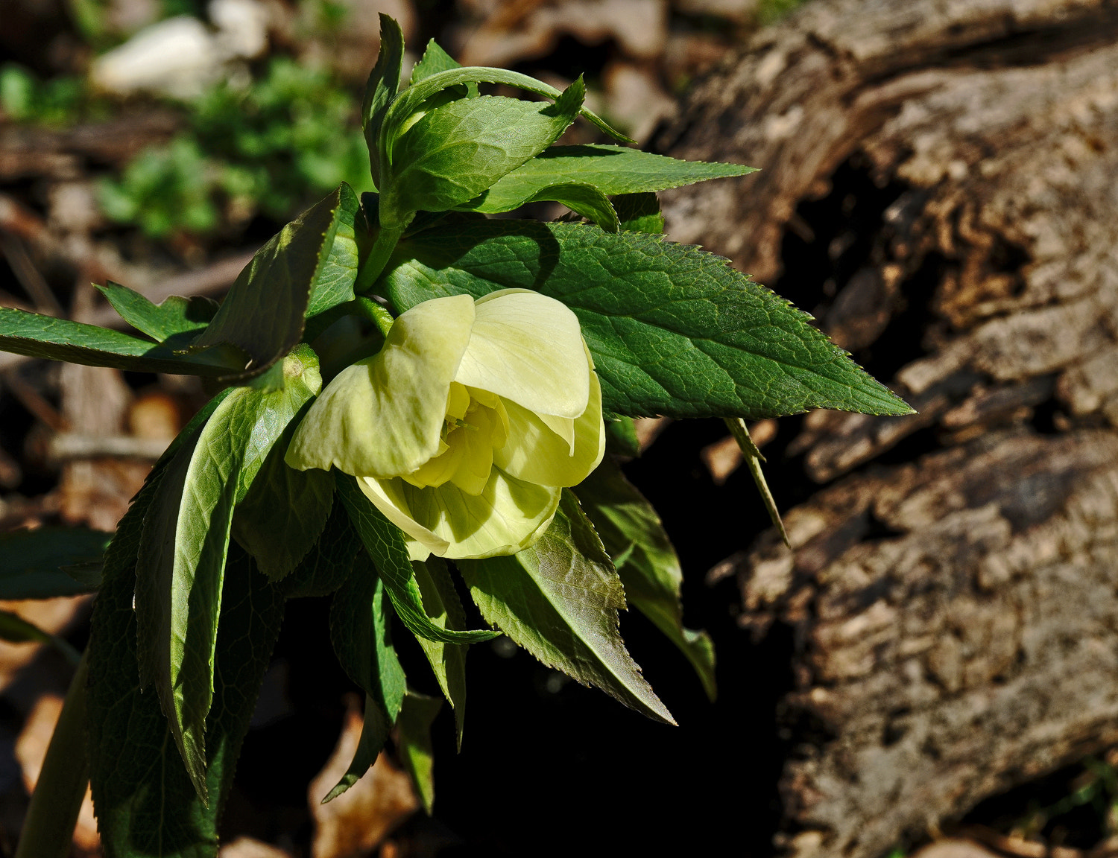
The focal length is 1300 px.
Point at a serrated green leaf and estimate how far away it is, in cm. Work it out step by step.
Pixel: (650, 319)
Opposite edges: (408, 238), (909, 408)
Span in the image = sqrt((909 - 408)**2 + (408 - 238)**2) = 529 px
Real span ~ 10.0 cm
Distance = focal length * real span / span in the image = 1300 * 10.0 / 529 = 24.6 cm
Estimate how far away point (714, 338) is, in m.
0.243
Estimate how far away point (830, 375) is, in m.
0.234
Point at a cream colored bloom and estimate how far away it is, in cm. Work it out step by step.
Pixel: (465, 421)
Opposite edges: (291, 466), (592, 370)
Span in the image = sqrt((592 - 291)**2 + (466 - 370)**2) = 316 px
Real span ~ 5.5 cm
Distance = focal length * real span / span in the image = 1300 * 5.5 / 316 = 22.6 cm
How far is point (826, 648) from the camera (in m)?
0.349
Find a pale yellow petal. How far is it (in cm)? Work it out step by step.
Pixel: (469, 515)
Opposite edges: (377, 506), (551, 518)
Span in the image = sqrt((551 - 377)**2 + (518 - 506)**2) = 174 px
Real span ~ 3.2 cm
Distance = focal length * real span / span in the image = 1300 * 3.2 / 174 = 23.9 cm
